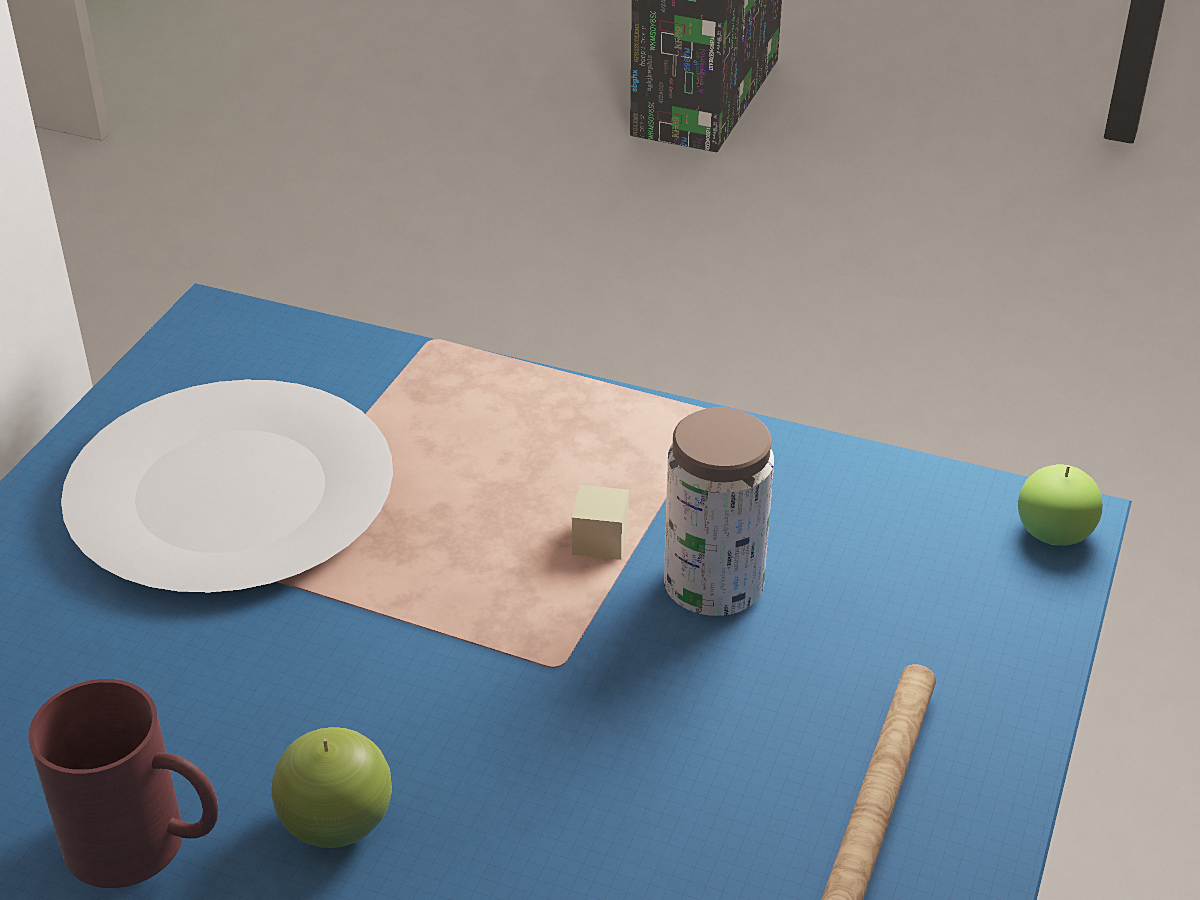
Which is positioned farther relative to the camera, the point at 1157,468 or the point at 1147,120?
the point at 1147,120

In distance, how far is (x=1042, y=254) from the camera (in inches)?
125.20

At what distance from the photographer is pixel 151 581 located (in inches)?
53.65

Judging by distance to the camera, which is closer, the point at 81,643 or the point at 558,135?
the point at 81,643

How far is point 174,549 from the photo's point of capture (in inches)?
55.28

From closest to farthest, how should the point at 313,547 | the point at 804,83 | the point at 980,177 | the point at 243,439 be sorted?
the point at 313,547 < the point at 243,439 < the point at 980,177 < the point at 804,83

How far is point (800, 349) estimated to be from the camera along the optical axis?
2.963 metres

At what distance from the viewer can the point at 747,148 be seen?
3.462 metres

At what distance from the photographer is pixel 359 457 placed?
1.480 metres

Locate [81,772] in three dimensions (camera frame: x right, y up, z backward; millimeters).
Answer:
(-313, -195, -1096)

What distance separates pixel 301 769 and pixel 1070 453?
1851mm

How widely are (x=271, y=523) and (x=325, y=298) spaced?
5.536 feet

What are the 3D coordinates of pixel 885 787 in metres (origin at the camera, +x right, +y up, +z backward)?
(0.189, -0.223, -1.199)

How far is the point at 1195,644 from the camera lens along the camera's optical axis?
2446mm

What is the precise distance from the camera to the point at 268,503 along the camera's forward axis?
1448 mm

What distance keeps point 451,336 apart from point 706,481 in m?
1.757

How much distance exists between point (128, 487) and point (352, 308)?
1.615 metres

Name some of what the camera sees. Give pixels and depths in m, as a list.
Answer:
- plate (227, 485): 1.465 m
- jar (718, 511): 1.284 m
